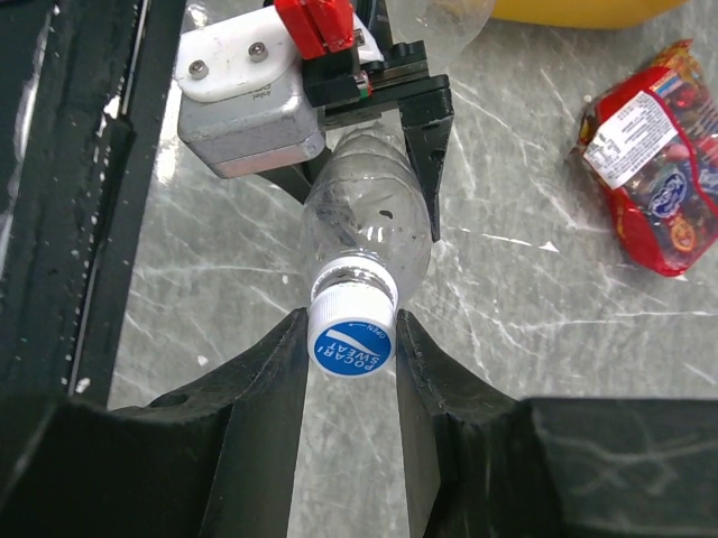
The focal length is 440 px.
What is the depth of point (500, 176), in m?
0.477
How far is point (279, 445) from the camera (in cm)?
10.2
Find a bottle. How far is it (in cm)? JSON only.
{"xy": [365, 219], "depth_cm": 17.2}
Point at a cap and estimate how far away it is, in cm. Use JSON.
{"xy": [352, 314], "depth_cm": 13.0}
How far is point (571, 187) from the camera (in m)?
0.500
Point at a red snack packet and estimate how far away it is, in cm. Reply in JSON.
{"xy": [646, 145], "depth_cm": 45.2}
